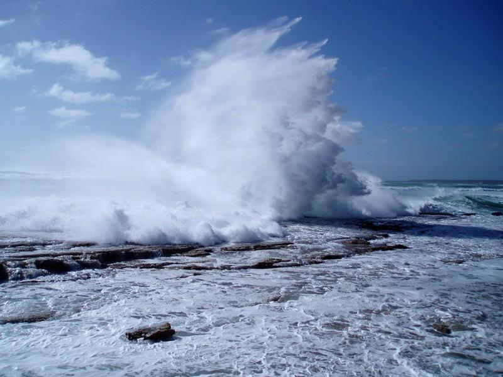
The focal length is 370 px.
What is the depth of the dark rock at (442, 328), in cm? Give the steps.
Edge pixels: (432, 325), (451, 331)
True span ≈ 29.7 cm
Span in the image = √((451 - 432)² + (331 - 325)²) = 20 px
Distance from the camera = focal length · true span / span in the image = 370 · 29.7 / 20 = 549.5 cm
